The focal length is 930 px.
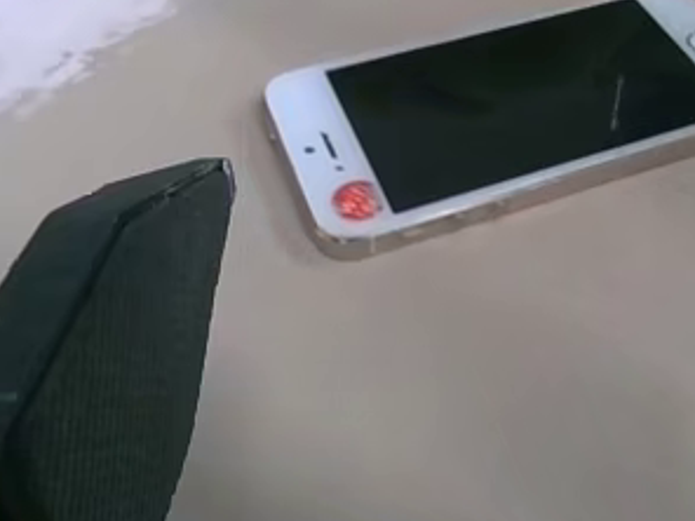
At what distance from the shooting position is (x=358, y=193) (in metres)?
0.195

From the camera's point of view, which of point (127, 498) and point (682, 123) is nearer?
point (127, 498)

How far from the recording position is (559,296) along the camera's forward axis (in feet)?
0.594

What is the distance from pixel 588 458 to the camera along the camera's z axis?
0.516 ft

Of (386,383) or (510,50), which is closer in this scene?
(386,383)

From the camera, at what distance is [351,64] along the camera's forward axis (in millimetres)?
222

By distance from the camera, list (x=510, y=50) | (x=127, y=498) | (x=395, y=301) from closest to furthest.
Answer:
(x=127, y=498) → (x=395, y=301) → (x=510, y=50)

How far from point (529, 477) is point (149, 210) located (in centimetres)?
9.6

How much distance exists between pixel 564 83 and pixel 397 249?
0.061 m

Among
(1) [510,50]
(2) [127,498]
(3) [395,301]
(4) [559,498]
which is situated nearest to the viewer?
(2) [127,498]

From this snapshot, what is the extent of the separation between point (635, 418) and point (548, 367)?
18 mm

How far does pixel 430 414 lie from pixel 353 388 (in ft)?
0.049

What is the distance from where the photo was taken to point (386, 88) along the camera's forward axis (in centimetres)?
21.6

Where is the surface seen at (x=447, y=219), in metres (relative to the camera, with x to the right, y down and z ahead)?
(0.021, -0.009, 0.191)

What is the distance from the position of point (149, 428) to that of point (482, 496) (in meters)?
0.085

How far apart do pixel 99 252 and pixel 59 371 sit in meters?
0.011

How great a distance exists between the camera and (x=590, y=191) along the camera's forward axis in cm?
19.9

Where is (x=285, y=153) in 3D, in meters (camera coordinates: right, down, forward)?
(-0.013, -0.024, 0.209)

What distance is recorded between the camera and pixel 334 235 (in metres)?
0.189

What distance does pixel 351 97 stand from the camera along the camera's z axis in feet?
0.703

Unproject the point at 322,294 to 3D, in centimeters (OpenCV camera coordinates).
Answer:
(-0.4, 0.6, 18.6)

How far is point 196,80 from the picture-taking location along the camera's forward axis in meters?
0.230

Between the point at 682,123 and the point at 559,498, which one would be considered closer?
the point at 559,498
